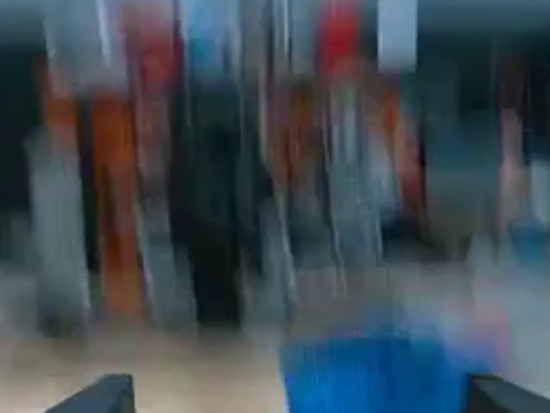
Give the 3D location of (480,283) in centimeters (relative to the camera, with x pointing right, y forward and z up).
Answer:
(21.5, 76.5, -8.3)

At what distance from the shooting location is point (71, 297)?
73.8cm

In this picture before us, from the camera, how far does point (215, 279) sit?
0.77 m

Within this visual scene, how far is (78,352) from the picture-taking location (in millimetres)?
666

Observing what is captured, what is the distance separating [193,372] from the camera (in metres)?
0.62

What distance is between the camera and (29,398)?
55.9 cm

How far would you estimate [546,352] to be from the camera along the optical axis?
21.59 inches

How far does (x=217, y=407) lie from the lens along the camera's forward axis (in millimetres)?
553

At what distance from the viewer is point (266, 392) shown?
583 millimetres

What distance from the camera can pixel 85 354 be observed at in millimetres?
660
